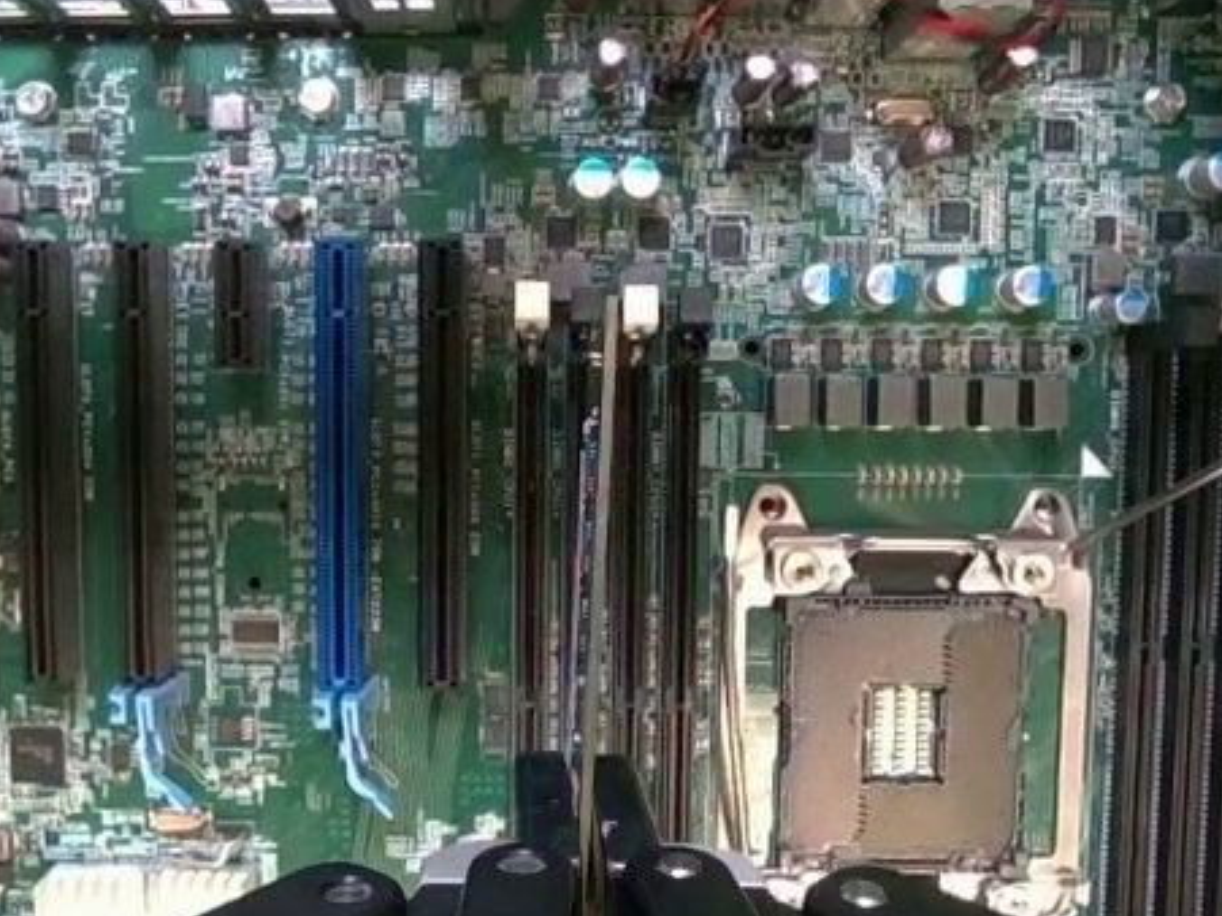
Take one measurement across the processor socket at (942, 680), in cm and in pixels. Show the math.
Physical size ≈ 7.6 cm
Opposite edges: (728, 675), (1091, 685)
Size in pixels = √((1091 - 728)² + (685 - 675)²) = 363 px
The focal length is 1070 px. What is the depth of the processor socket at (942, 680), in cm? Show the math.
Depth = focal length × physical size / size in pixels = 1070 × 7.6 / 363 = 22.4 cm
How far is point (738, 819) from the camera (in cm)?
22.1
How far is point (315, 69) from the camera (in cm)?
21.7
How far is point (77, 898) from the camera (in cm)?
21.9
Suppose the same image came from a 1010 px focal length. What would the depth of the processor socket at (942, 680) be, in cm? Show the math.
Depth = focal length × physical size / size in pixels = 1010 × 7.6 / 363 = 21.1 cm
